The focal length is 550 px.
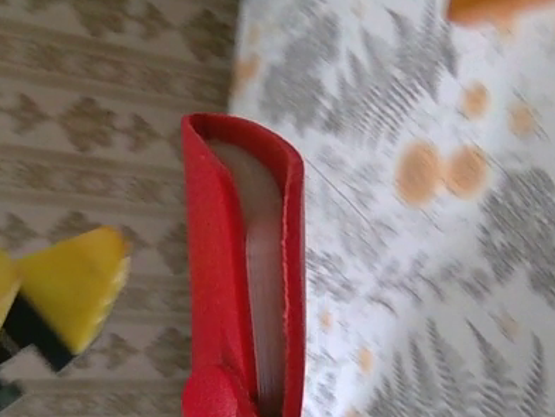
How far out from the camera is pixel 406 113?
0.37m

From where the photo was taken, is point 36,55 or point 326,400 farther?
point 36,55

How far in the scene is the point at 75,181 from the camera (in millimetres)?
677

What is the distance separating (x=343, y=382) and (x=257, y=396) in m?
0.33

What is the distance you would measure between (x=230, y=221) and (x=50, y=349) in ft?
0.69

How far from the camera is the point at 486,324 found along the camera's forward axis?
0.29 metres

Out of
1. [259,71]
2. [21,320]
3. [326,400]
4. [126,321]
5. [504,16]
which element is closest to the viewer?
[21,320]

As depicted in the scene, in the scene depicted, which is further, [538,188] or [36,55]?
[36,55]

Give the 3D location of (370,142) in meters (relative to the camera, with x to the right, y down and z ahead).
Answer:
(0.067, -0.047, 0.407)

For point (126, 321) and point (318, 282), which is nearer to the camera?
point (318, 282)

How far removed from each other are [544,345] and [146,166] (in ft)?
1.83

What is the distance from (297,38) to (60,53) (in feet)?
1.02

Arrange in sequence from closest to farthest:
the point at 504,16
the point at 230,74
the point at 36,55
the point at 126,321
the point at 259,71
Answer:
the point at 504,16 < the point at 259,71 < the point at 36,55 < the point at 126,321 < the point at 230,74

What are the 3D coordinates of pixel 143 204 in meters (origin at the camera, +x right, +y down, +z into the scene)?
(-0.174, -0.005, 0.713)

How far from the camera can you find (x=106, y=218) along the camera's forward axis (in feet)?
2.27

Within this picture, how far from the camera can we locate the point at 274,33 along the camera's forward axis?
23.09 inches

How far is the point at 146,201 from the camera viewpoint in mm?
715

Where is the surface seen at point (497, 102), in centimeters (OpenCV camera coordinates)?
(11.8, -5.6, 30.4)

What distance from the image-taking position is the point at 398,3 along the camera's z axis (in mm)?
396

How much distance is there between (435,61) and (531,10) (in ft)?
0.23

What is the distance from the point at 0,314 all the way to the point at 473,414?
240mm

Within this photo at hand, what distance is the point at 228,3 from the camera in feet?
2.50

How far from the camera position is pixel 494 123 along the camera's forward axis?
0.997 feet
